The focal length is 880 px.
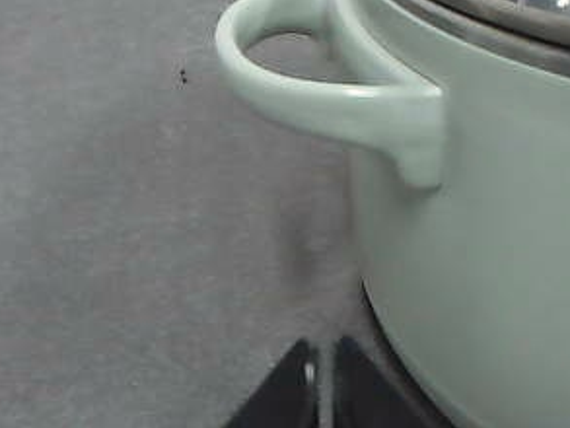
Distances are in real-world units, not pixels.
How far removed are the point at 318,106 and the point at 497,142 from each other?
3.8 centimetres

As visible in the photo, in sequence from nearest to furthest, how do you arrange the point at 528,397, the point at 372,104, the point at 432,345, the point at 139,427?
the point at 372,104, the point at 528,397, the point at 432,345, the point at 139,427

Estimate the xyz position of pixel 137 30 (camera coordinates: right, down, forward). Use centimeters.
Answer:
(-8.9, -11.1, 53.4)

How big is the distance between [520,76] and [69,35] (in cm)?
42.6

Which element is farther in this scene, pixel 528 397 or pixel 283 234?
pixel 283 234

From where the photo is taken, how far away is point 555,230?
0.550 ft

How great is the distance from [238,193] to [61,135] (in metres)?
0.112

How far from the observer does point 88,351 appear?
313 mm

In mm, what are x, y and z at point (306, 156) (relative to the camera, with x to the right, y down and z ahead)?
(10, -26, 395)

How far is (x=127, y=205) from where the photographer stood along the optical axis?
1.256ft

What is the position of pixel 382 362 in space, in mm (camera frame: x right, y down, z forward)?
(32, 48, 289)

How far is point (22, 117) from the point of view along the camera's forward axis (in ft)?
1.510

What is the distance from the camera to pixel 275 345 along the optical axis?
303mm

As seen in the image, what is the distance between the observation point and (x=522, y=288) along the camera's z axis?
184 mm

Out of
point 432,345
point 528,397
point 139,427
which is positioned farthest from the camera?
point 139,427

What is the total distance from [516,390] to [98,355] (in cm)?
15.8

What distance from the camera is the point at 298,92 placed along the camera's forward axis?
184 mm

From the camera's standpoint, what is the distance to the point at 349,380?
11.6 cm

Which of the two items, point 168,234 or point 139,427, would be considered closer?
point 139,427

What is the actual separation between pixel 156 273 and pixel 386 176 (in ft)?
0.510

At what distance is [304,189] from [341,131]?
0.190 meters

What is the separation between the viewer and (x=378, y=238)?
23.5 centimetres
